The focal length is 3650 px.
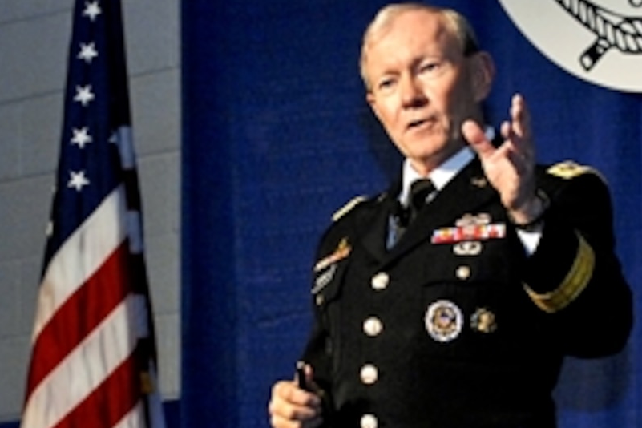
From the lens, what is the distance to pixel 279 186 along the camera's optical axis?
6.72 m

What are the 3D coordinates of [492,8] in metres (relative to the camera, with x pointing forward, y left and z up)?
(6.25, -0.29, 0.35)

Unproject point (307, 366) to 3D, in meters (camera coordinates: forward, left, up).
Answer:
(4.48, 0.02, -0.19)

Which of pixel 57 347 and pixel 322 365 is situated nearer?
pixel 322 365

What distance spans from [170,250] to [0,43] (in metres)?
0.98

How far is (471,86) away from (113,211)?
85.3 inches

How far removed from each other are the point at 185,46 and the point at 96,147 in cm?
25

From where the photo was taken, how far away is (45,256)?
689 centimetres

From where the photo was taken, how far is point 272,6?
22.5 ft

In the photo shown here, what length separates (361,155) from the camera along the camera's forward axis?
6578 millimetres

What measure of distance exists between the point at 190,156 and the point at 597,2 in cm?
115

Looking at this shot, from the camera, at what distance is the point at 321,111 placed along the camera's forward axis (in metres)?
6.69

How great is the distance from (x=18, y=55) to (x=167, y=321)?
3.32ft

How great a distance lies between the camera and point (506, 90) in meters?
6.16

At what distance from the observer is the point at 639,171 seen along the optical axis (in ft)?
19.3

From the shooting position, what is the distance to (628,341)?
5835 mm

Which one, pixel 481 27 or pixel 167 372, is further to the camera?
pixel 167 372

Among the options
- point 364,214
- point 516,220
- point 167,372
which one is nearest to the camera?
point 516,220

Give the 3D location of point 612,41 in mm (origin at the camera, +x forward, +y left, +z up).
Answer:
(5897, -471, 279)

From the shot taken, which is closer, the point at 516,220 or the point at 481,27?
the point at 516,220

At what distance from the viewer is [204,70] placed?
6875 mm

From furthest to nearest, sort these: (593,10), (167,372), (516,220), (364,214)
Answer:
1. (167,372)
2. (593,10)
3. (364,214)
4. (516,220)

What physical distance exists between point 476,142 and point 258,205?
270 cm
